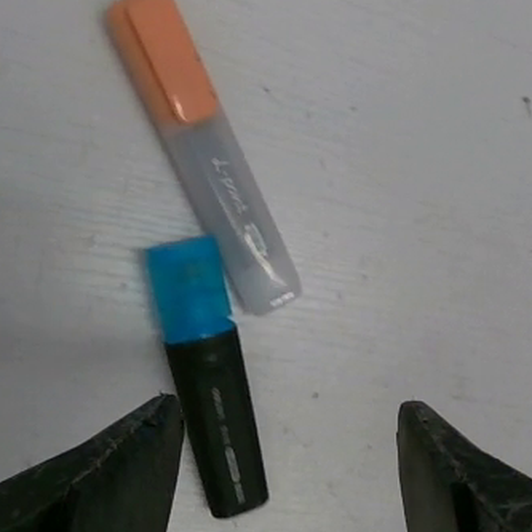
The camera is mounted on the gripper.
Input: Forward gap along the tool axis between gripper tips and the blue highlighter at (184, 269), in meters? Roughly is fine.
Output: About 0.08 m.
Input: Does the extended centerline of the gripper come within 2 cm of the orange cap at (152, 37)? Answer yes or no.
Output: No.
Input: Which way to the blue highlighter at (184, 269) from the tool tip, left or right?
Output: Left.
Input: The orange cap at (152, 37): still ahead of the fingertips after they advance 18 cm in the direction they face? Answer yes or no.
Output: No.
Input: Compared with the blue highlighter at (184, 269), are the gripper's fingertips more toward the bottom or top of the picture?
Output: Bottom.
